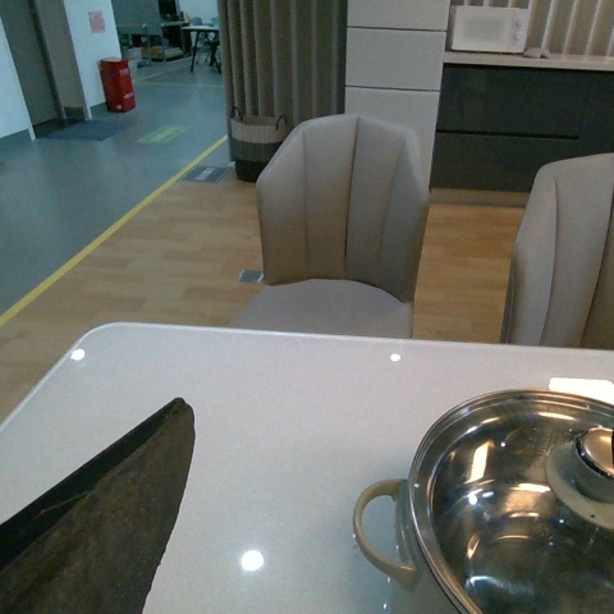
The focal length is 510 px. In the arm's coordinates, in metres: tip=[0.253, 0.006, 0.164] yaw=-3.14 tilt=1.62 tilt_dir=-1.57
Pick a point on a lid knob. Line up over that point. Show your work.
Lid knob: pixel (586, 464)
Where the gripper would land: below the image
Error right in the image ≈ 0.132 m
Error up in the image ≈ 0.144 m
Image right, in the arm's axes = (cos(yaw), sin(yaw)) = (cos(-3.14), sin(-3.14)) = (-1.000, -0.002)
Image up, in the arm's axes = (-sin(yaw), cos(yaw)) = (0.002, -1.000)
Move = error right · image right + error up · image up = 0.132 · (-1.000, -0.002) + 0.144 · (0.002, -1.000) = (-0.132, -0.144) m
Target = tip + move = (0.253, 0.006) + (-0.132, -0.144) = (0.121, -0.138) m
Distance to move = √((-0.132)² + (-0.144)²) = 0.195 m
Lined up before moving (within 0.02 m)? 0.195 ≥ 0.02, so no
